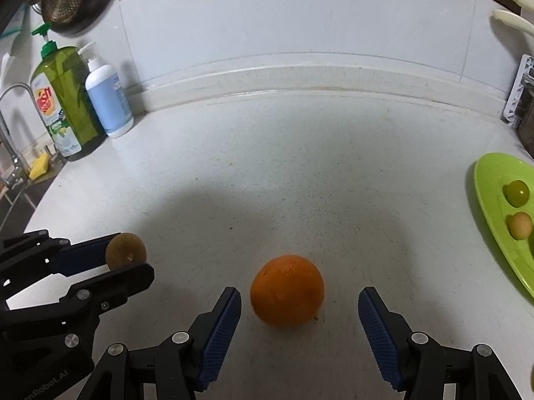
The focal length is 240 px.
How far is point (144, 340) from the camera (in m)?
0.13
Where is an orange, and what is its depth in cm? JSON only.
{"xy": [288, 287], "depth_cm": 11.2}
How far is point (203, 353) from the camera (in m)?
0.07
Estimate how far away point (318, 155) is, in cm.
23.1
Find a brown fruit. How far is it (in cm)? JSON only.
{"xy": [125, 249], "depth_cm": 10.9}
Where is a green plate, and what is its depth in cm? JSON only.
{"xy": [494, 169], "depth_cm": 20.1}
